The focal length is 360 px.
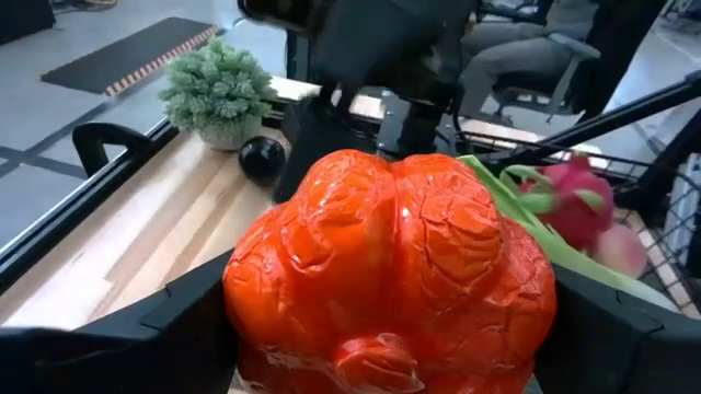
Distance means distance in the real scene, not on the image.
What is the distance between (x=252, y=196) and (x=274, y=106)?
8.22 inches

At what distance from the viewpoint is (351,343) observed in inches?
2.75

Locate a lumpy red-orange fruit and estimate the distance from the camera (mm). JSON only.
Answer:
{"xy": [395, 263], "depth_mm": 69}

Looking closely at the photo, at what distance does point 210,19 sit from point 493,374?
3.970 meters

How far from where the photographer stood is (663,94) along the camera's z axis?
44.5 centimetres

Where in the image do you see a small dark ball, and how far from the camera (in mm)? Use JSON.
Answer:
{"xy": [263, 159], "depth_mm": 451}

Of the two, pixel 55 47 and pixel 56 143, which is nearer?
pixel 56 143

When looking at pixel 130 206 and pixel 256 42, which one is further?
pixel 256 42

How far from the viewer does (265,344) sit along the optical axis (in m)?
0.072

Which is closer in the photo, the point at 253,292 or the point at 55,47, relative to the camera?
the point at 253,292

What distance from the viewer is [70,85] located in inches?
87.35

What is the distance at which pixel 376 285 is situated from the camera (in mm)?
68

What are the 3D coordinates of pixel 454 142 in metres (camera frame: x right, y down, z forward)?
(0.158, -0.089, 0.554)

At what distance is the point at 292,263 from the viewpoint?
0.069 meters

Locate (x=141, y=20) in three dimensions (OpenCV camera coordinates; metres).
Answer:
(-1.884, -1.605, 3.130)

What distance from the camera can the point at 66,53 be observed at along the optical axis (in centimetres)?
252.2

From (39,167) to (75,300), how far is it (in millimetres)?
1820

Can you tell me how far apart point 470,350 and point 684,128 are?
1.978 feet

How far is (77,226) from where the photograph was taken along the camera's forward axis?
39.3cm
